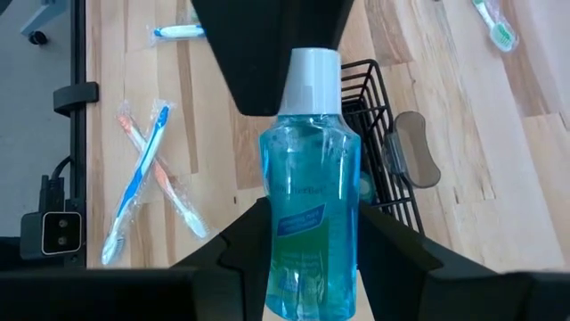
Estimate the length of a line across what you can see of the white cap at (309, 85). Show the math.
True span ≈ 2.0 cm
Opposite edges: (309, 48), (309, 113)
Apparent span = 113 − 48 = 65 px
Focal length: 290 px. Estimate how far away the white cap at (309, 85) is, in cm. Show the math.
Distance from the camera = focal length × true span / apparent span = 290 × 2.0 / 65 = 8.9 cm
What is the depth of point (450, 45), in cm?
32.5
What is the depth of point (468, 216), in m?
0.291
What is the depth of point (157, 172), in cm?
33.0
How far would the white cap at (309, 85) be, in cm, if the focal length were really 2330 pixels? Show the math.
Distance from the camera = focal length × true span / apparent span = 2330 × 2.0 / 65 = 71.7 cm
